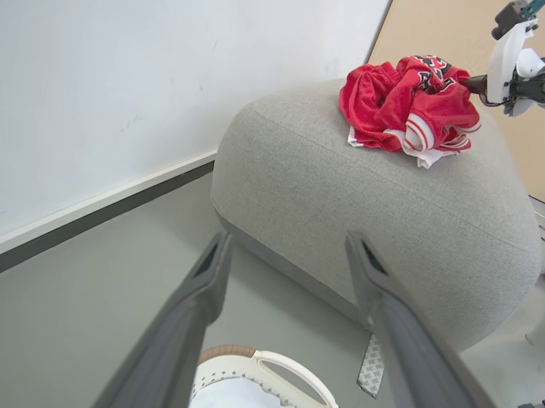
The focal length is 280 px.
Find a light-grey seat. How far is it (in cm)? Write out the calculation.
Location: (373, 192)
Edges: (216, 155), (541, 251)
Span in pixels = √((541 - 216)² + (251 - 155)²) = 339 px
Physical span ≈ 54.0 cm
Distance from the camera = focal length · physical span / span in pixels = 280 · 54.0 / 339 = 44.6 cm
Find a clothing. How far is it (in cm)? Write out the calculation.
Location: (408, 107)
Edges: (350, 124), (470, 102)
Span in pixels = √((470 - 350)² + (124 - 102)²) = 122 px
Physical span ≈ 16.8 cm
Distance from the camera = focal length · physical span / span in pixels = 280 · 16.8 / 122 = 38.6 cm
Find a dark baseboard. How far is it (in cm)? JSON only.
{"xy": [62, 232], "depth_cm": 52.8}
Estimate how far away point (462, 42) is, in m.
1.234
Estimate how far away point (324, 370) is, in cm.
49.9
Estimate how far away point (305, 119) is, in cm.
45.7
